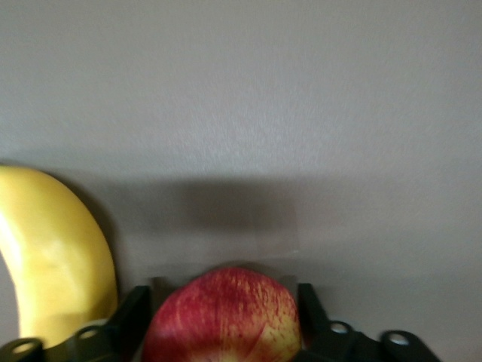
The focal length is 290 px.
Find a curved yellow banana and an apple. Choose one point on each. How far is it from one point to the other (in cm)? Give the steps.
Curved yellow banana: pixel (56, 253), depth ≈ 13.4 cm
Apple: pixel (233, 314), depth ≈ 11.7 cm
Gap across the image ≈ 8.5 cm
Depth gap = 13.4 − 11.7 = 1.7 cm
Distance = √(gap across the image² + depth gap²) = √(8.5² + 1.7²) = 8.7 cm
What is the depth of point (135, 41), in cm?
15.2
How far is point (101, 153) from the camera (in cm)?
15.6
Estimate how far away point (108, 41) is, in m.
0.152
